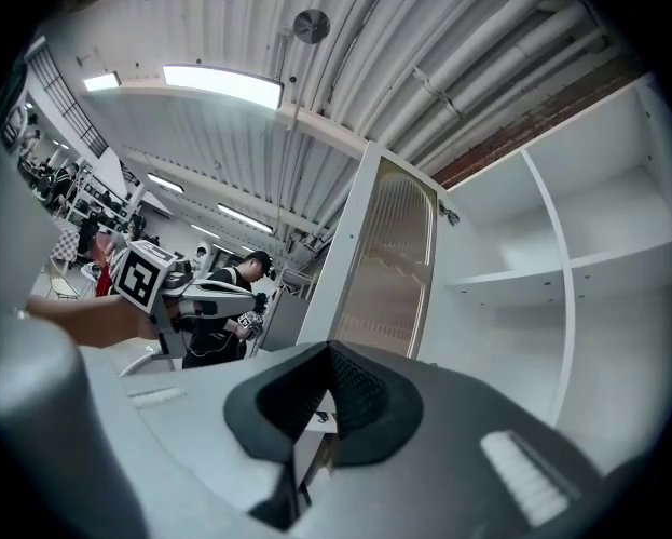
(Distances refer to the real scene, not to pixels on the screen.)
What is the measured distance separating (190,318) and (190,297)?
0.133 ft

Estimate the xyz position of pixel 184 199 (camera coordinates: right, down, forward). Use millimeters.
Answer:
(-4254, -1944, 3358)

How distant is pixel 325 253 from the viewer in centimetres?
347.2

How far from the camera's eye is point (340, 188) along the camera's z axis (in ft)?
6.675

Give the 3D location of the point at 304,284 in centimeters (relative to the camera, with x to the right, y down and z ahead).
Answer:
(-73.9, 35.9, 380.8)

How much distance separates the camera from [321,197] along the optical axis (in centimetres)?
234.9

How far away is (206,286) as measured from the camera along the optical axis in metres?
0.219

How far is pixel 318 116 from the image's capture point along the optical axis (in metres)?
1.100

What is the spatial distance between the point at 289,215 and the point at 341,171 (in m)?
1.636

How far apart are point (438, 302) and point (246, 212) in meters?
4.017

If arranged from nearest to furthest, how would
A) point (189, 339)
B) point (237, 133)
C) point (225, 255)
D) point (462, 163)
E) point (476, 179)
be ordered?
point (189, 339), point (476, 179), point (462, 163), point (237, 133), point (225, 255)

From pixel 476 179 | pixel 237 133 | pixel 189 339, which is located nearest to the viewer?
pixel 189 339

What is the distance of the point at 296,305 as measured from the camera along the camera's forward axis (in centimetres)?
239.1

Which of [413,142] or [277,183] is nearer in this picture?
[413,142]

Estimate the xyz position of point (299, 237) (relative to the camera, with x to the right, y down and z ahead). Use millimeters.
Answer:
(-867, -764, 3753)

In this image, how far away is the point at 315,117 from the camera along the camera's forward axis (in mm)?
1083

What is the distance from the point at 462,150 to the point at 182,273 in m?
1.419

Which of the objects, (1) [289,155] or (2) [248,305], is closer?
(2) [248,305]

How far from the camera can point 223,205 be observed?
9.007ft

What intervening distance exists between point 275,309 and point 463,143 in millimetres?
2653

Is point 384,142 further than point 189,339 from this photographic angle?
Yes

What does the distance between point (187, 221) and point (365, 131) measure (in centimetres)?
571.4

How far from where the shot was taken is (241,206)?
3.153 m
